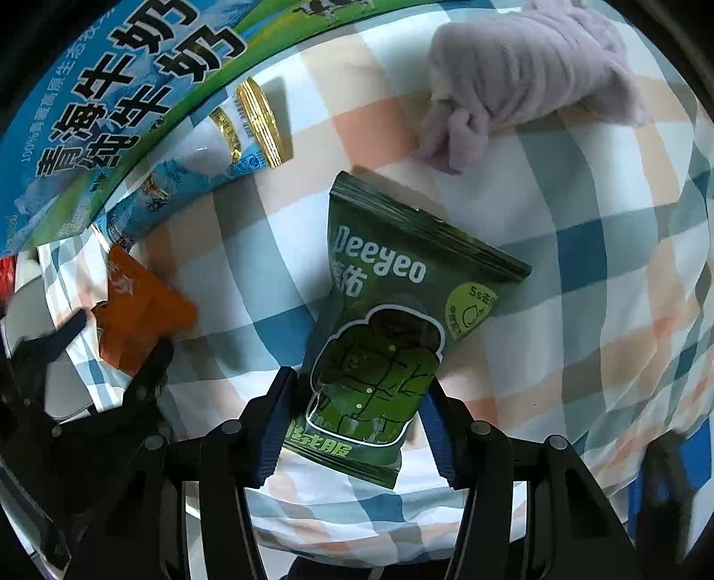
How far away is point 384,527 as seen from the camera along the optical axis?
13.6 centimetres

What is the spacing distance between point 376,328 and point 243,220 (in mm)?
65

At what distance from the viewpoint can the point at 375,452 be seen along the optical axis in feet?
0.321

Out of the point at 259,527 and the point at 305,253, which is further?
the point at 259,527

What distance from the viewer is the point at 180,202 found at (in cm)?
9.6

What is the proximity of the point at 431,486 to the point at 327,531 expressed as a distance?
0.096m

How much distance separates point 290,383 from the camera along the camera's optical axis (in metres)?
0.100

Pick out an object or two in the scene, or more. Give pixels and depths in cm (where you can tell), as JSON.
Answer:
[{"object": "checked cloth", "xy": [625, 250]}, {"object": "lilac knitted soft toy", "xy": [527, 67]}, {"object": "dark green Deeyeo packet", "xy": [393, 330], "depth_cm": 8.7}]

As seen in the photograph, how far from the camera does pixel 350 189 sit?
0.272 ft

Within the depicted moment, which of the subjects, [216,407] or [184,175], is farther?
[216,407]

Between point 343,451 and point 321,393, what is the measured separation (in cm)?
2.9

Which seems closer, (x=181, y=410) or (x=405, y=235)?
(x=405, y=235)

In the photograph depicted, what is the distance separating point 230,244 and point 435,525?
199 mm

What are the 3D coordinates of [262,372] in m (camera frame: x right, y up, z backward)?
(-0.041, -0.031, -0.114)

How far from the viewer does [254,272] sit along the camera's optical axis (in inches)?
4.06

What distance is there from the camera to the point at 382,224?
3.23 inches

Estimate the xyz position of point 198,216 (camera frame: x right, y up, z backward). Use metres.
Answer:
(-0.067, 0.036, -0.100)

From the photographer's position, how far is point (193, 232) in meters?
0.103
